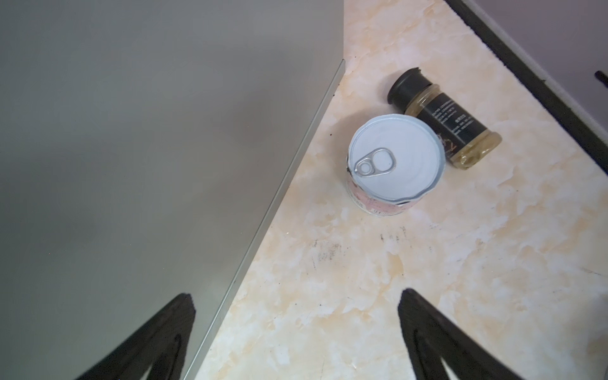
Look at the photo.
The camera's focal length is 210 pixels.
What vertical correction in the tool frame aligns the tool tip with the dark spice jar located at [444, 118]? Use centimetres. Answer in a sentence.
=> Seen from the wrist camera, the dark spice jar located at [444, 118] sits off the gripper axis vertically, at 4.5 cm up.
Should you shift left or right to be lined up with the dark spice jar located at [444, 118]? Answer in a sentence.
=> Relative to the gripper, the dark spice jar located at [444, 118] is on the right.
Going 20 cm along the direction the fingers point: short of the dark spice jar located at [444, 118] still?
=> No.
